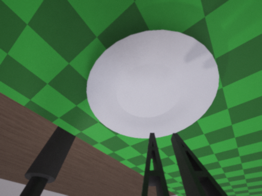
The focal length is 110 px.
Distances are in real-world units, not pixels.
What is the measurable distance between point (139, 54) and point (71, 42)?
0.082 metres

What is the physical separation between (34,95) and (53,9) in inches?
5.24

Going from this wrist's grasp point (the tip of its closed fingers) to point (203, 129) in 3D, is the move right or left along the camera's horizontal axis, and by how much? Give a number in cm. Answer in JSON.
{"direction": "right", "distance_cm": 11.8}

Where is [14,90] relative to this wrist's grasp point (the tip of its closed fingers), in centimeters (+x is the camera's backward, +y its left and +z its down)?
(-5.8, 21.6, -5.2)

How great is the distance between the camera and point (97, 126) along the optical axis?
22.0 centimetres

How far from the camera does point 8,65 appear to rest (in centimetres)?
14.6

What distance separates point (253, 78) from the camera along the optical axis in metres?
0.155

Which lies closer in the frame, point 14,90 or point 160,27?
point 160,27

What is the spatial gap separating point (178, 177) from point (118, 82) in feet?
1.424

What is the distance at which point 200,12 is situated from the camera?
111 mm

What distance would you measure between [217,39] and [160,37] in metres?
0.074

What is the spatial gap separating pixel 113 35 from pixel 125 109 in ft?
0.363

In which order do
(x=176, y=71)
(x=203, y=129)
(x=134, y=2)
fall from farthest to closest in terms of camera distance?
1. (x=203, y=129)
2. (x=176, y=71)
3. (x=134, y=2)

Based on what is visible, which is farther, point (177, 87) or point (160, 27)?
point (177, 87)

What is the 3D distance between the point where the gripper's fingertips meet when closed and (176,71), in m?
0.086

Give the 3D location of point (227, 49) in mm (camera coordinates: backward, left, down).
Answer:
(-132, -117, -59)

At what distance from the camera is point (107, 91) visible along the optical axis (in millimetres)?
159

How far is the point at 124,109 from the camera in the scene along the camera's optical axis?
0.187 m

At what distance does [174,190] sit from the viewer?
48.4 centimetres

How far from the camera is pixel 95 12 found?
112 millimetres

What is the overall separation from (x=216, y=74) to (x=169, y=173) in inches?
14.58

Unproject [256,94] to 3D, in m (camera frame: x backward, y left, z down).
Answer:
(-0.171, -0.199, -0.005)

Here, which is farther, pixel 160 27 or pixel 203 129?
pixel 203 129

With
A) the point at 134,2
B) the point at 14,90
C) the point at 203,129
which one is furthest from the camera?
the point at 203,129

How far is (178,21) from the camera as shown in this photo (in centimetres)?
11.6

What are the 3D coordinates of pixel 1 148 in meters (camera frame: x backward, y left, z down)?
(-1.828, 2.200, 0.864)
